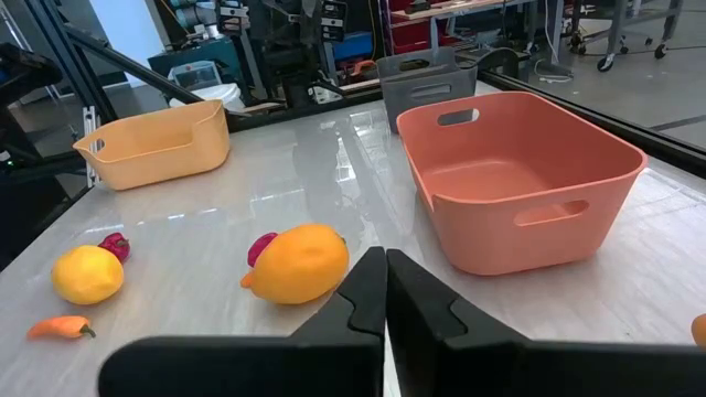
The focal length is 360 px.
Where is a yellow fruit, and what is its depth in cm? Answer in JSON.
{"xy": [86, 271], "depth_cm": 30.0}
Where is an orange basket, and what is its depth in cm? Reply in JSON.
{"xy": [525, 174], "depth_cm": 38.3}
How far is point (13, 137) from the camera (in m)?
0.72
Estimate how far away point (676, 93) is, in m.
2.54
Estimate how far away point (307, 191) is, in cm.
44.5
